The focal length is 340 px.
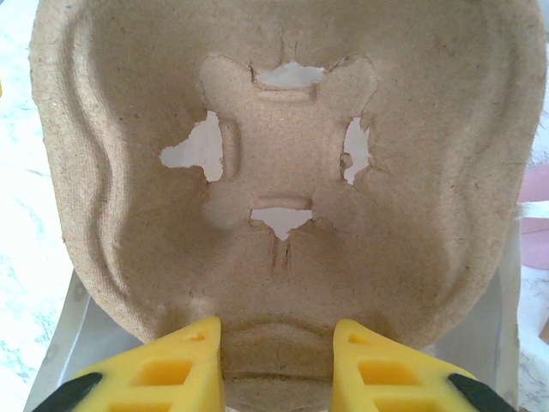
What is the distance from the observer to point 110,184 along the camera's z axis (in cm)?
8.1

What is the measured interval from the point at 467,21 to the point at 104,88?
0.08 metres

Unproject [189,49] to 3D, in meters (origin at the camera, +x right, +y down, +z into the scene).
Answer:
(-0.023, -0.043, 0.092)

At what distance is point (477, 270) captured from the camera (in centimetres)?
8.2

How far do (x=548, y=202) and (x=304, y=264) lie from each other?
28.8 cm

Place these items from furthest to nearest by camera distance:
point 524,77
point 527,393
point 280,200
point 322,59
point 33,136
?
point 33,136
point 527,393
point 280,200
point 322,59
point 524,77

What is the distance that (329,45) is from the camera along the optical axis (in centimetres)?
9.2

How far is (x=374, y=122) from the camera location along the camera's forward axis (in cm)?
10.0

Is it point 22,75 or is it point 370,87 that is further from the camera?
point 22,75

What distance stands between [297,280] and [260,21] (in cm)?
7.2

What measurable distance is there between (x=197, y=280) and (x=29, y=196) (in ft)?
1.23

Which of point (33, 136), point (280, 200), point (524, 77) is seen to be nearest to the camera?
point (524, 77)

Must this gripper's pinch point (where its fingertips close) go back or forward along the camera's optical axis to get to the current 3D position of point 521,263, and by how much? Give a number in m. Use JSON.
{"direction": "forward", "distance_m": 0.242}

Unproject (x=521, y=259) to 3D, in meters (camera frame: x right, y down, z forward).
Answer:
(0.255, 0.053, 0.346)

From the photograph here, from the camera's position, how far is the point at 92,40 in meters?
0.07

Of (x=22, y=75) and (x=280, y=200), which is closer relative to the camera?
(x=280, y=200)

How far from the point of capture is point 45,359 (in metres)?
0.33

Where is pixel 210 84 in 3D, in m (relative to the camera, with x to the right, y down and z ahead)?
(-0.019, -0.037, 0.101)

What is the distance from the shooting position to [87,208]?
3.12 inches

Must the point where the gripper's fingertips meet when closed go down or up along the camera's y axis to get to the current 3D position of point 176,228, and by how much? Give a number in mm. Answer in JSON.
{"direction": "up", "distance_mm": 29}

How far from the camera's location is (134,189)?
86 mm

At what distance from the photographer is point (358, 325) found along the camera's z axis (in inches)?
3.41

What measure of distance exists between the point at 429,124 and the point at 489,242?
0.105ft

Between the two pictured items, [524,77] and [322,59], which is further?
[322,59]

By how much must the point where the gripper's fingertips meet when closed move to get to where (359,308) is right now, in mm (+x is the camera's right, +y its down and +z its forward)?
(24, -7, 2)

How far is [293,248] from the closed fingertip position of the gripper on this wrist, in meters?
0.03
